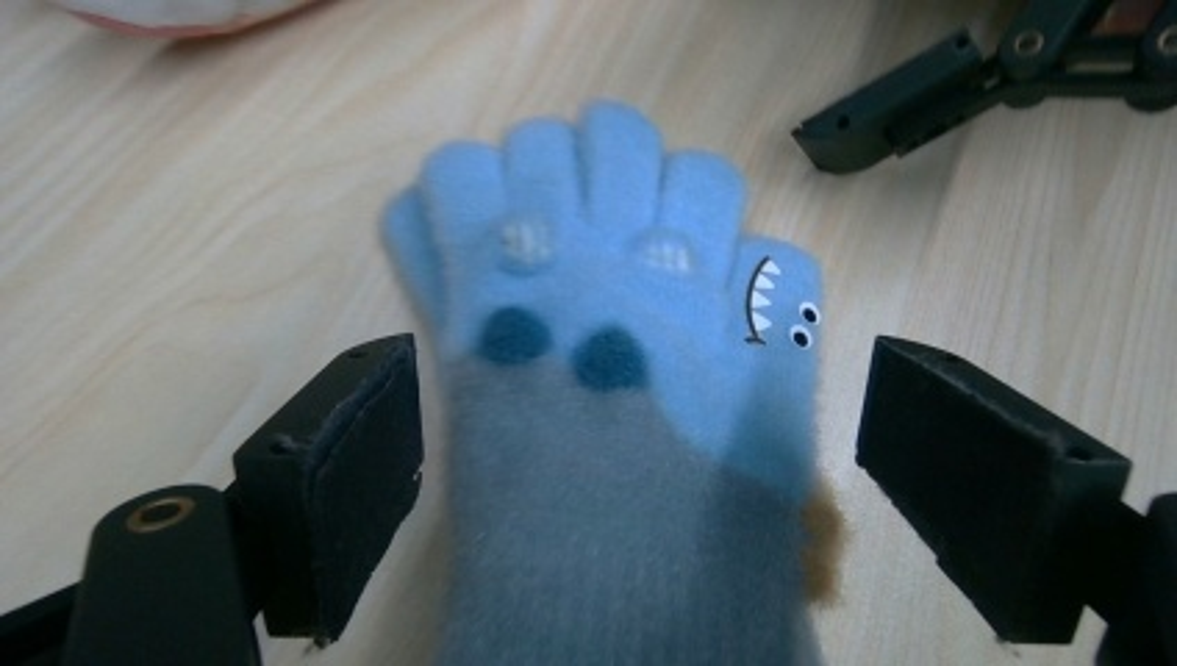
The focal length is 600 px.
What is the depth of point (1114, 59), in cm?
11.6
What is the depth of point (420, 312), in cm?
13.5
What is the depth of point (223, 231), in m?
0.138
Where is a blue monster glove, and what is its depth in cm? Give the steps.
Pixel: (623, 320)
Opposite edges: (445, 384), (814, 384)
Span in the image = 814 - 445 = 369 px
Physical span ≈ 7.0 cm
Distance = focal length · physical span / span in the image = 600 · 7.0 / 369 = 11.4 cm
